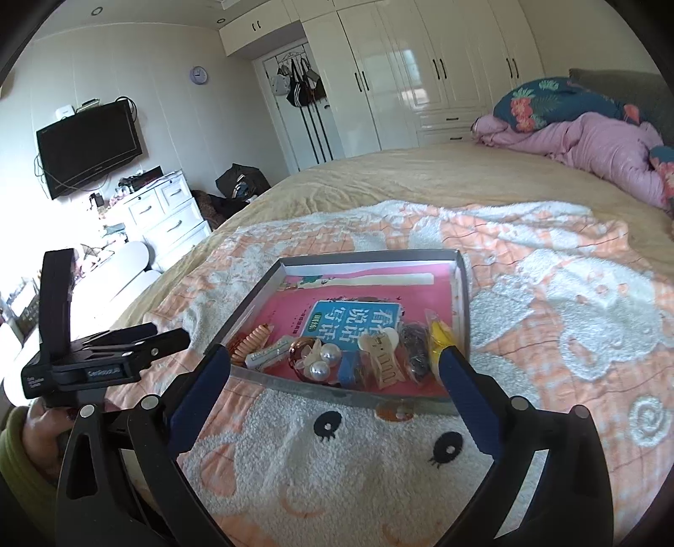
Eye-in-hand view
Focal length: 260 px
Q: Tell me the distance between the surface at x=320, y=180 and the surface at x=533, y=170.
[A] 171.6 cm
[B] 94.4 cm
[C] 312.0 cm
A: B
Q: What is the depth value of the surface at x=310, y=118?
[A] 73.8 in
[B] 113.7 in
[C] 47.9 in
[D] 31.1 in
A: B
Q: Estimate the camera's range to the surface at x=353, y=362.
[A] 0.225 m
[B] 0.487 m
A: A
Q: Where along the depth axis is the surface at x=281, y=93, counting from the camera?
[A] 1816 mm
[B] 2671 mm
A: B
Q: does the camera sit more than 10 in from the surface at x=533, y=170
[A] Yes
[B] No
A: A
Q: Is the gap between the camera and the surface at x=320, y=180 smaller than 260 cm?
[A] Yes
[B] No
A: A
